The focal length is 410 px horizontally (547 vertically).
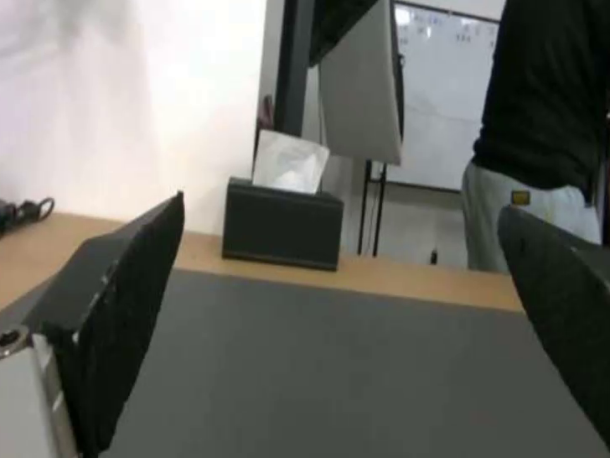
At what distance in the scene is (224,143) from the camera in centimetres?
80.9

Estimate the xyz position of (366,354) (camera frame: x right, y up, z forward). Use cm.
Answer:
(6.7, -10.2, 44.4)

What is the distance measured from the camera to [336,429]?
32.7 centimetres

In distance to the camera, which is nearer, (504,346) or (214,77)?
(504,346)

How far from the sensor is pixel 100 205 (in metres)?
0.791

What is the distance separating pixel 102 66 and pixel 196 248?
1.083ft

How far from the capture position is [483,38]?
111.78 inches

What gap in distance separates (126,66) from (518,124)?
3.511 ft

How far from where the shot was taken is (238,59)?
0.797 meters

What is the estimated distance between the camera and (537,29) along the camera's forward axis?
45.78 inches

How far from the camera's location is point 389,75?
173.8 centimetres

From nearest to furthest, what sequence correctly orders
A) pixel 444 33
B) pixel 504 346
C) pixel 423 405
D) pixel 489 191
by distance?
pixel 423 405, pixel 504 346, pixel 489 191, pixel 444 33

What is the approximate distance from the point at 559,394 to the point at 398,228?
8.691 ft

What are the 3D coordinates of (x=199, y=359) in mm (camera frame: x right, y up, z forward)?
(-98, -91, 383)

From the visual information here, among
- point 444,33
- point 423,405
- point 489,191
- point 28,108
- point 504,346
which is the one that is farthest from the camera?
point 444,33

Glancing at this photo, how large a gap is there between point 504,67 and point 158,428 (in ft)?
4.297

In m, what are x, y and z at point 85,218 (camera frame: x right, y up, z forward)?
(-0.407, 0.015, 0.758)

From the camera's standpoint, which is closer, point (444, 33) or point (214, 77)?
point (214, 77)

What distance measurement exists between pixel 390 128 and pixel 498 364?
1429 millimetres

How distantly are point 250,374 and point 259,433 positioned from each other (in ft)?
0.233

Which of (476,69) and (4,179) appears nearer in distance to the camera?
(4,179)

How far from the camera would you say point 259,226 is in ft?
2.220

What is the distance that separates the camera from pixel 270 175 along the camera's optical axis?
2.363 feet
